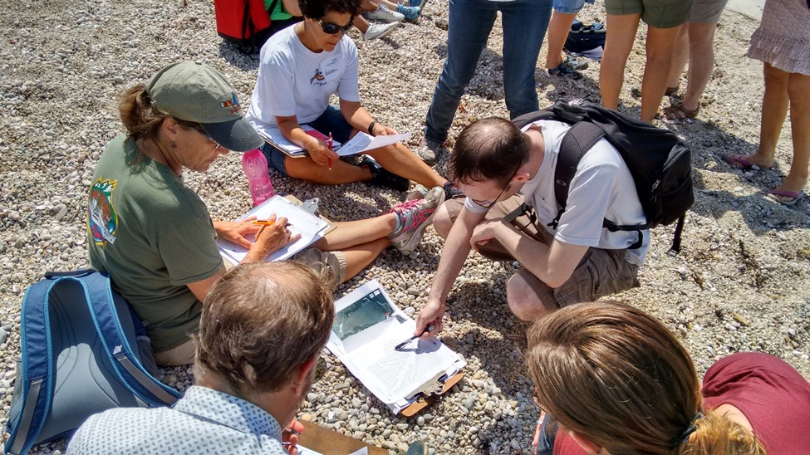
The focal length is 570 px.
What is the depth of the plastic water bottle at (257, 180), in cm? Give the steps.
Edge pixels: (250, 150), (264, 201)
Physical size ~ 34.2 cm
Size in the image = sqrt((264 - 250)**2 + (201 - 150)**2) = 53 px
Depth = focal length * physical size / size in the image = 570 * 34.2 / 53 = 367.8 cm
